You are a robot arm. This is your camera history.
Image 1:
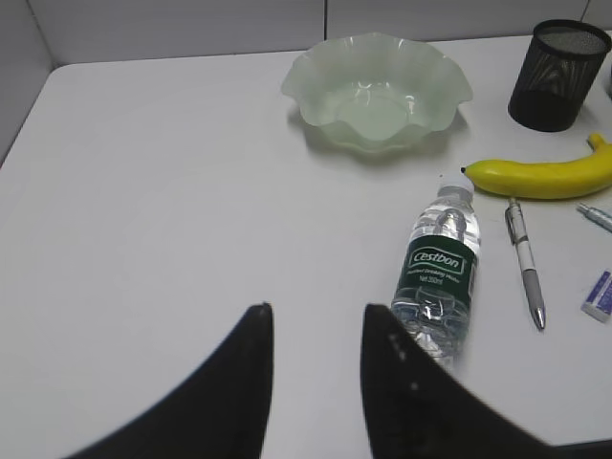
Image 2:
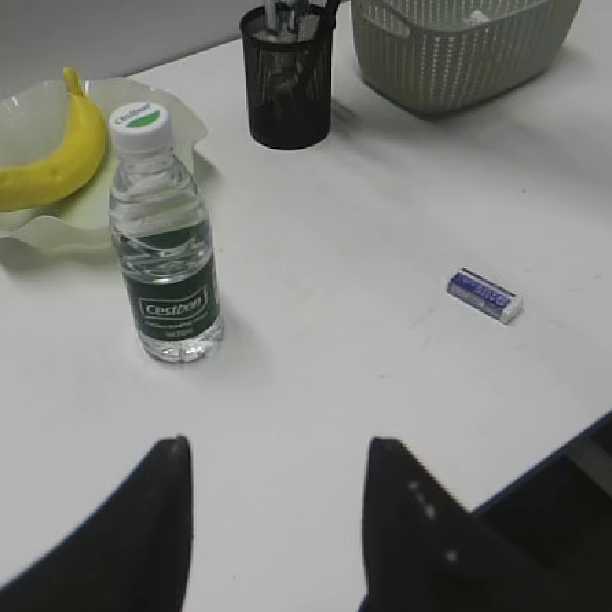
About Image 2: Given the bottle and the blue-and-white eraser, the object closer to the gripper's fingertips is the bottle.
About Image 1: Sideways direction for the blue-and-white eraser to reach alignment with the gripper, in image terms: left.
